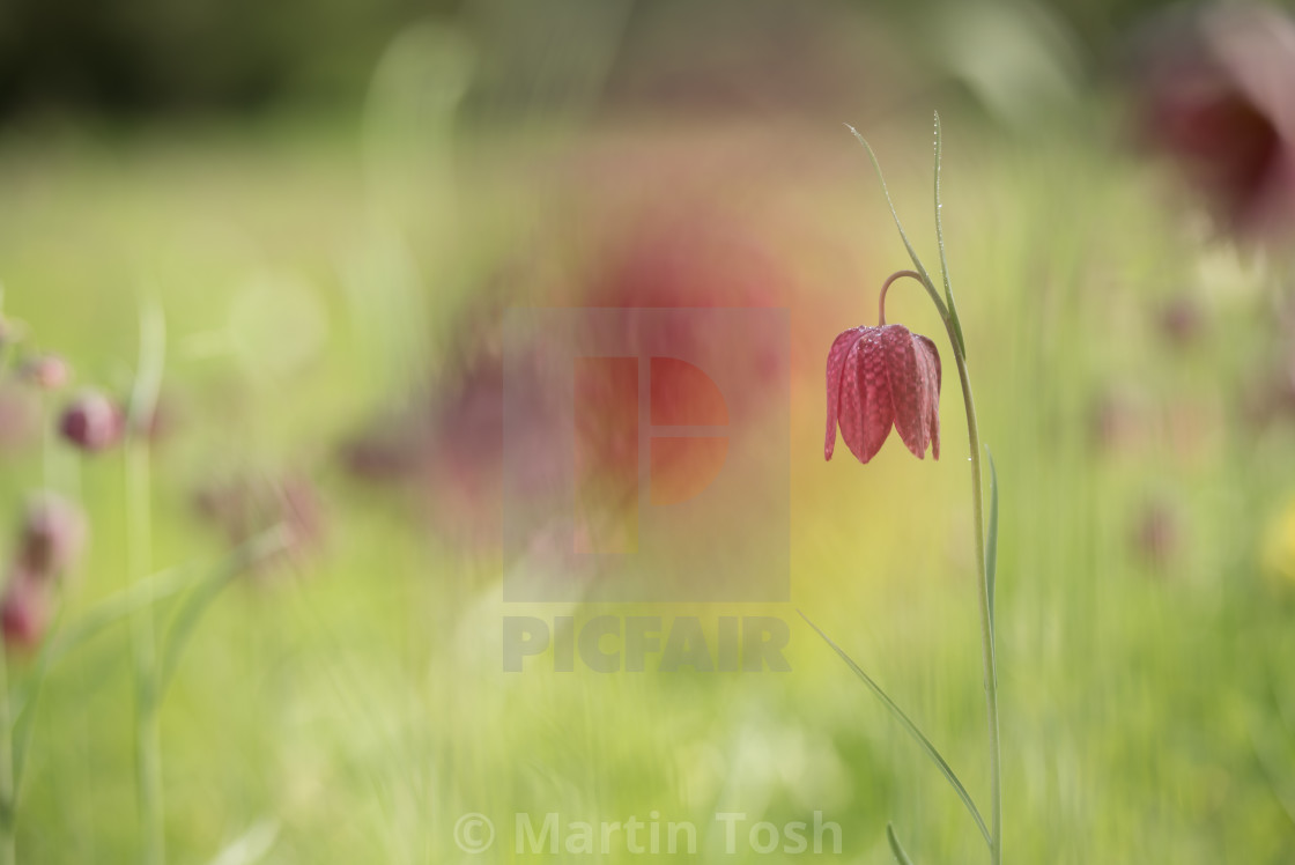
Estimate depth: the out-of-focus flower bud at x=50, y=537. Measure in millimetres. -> 511
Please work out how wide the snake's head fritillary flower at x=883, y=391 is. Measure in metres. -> 0.032
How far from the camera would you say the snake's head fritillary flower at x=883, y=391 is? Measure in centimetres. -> 41.6
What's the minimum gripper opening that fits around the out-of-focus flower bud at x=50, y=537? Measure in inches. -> 0.9
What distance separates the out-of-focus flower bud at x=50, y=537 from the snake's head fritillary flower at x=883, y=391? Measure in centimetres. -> 29.4
